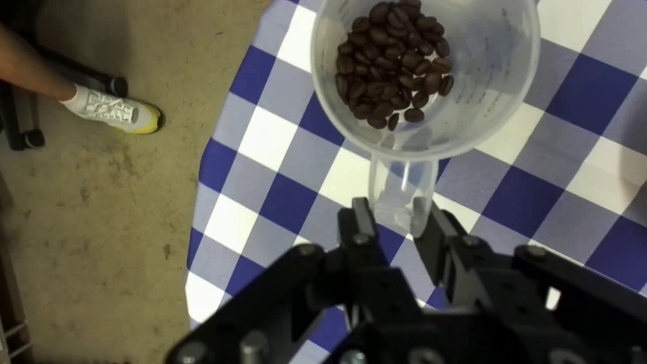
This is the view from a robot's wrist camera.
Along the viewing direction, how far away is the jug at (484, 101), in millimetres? 157 mm.
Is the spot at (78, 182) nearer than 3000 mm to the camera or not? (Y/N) Y.
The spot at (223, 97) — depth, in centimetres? 111.7 cm.
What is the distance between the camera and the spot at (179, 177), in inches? 46.8 in.
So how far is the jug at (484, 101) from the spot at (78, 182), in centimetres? 141.4 cm.
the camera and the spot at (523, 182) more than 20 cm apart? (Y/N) Y.
